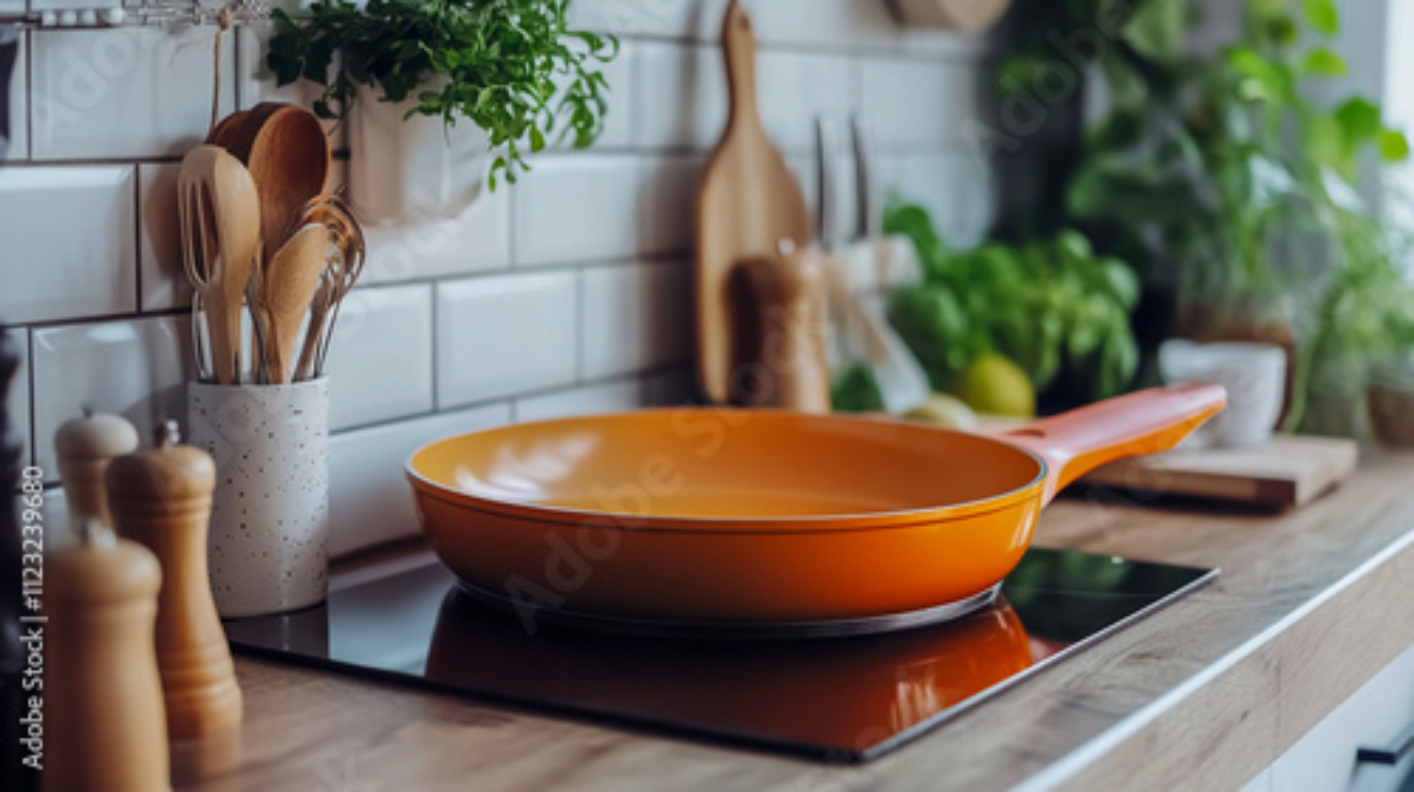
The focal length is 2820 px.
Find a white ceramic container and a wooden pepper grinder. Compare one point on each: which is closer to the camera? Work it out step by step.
White ceramic container: at (267, 493), depth ≈ 152.7 cm
Wooden pepper grinder: at (185, 601), depth ≈ 134.6 cm
Compare the depths: 134.6 < 152.7
Answer: wooden pepper grinder
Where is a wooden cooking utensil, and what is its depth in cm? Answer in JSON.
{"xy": [219, 244], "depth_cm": 150.0}
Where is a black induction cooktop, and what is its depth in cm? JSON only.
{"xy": [719, 668], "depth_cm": 144.7}
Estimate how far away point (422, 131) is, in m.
1.656
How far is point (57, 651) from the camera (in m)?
1.229
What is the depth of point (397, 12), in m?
1.621
